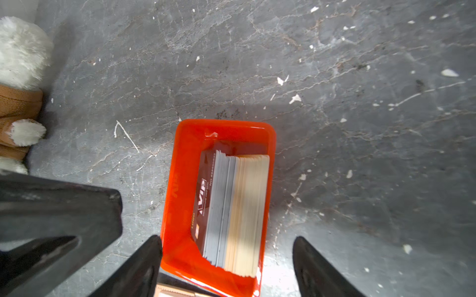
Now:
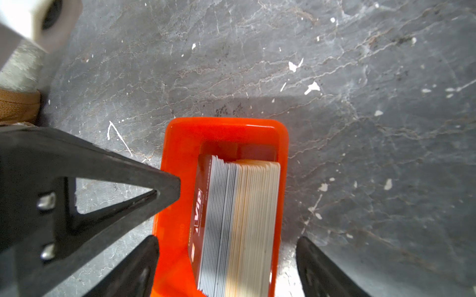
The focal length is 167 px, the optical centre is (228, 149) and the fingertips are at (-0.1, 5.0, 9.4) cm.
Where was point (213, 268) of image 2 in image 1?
[216, 238]
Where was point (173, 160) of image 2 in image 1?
[181, 155]
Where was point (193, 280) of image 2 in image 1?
[197, 253]
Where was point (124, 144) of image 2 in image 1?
[131, 141]
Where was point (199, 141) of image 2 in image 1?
[204, 139]
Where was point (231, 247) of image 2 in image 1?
[231, 220]
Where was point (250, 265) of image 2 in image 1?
[246, 234]
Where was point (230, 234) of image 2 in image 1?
[230, 211]
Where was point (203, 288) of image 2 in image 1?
[207, 255]
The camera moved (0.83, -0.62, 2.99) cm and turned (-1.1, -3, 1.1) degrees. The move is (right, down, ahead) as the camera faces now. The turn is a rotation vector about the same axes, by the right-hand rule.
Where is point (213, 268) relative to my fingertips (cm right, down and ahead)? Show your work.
Match in image 1: (216, 238)
Lens distortion: small
Corrected for the turn = (216, 238) rotated by (1.1, 3, -1.1) degrees = (226, 234)
Parallax in y = 234 - 268 = -34 px
Pixels from centre = 234 - 149 = 85 px
Depth = (focal length * move down - pixels from centre * move ahead) / parallax = (167 * (-0.62) - 85 * 2.99) / (-34) = (-103.54 - 254.15) / (-34) = -357.69 / (-34) = 10.5 cm
Right of the camera ≈ -0.9 cm
Down from the camera ≈ 7.0 cm
From the fingertips = (right, down, depth) - fingertips = (-0.9, 7.0, 10.5) - (-0.1, 5.0, 9.4) = (-0.8, 2.0, 1.1) cm
Between the fingers? no
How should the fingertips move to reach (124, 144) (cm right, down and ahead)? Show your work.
Match in image 1: (131, 141)
Lens distortion: small
Corrected for the turn = (131, 141) rotated by (1.1, 3, -1.1) degrees = (142, 140)
Parallax in x = 142 - 124 = 18 px
Pixels from centre = 142 - 228 = -86 px
Depth = (focal length * move right - pixels from centre * move ahead) / parallax = (167 * 0.83 - (-86) * 2.99) / 18 = (138.61 - (-257.14)) / 18 = 395.75 / 18 = 22.0 cm
Right of the camera = (x - centre x) * depth / focal length = (124 - 228) * 22.0 / 167 = -13.7 cm
Down from the camera = (y - centre y) * depth / focal length = (144 - 149) * 22.0 / 167 = -0.7 cm
From the fingertips = (right, down, depth) - fingertips = (-13.7, -0.7, 22.0) - (-0.1, 5.0, 9.4) = (-13.6, -5.7, 12.6) cm
Between the fingers? no
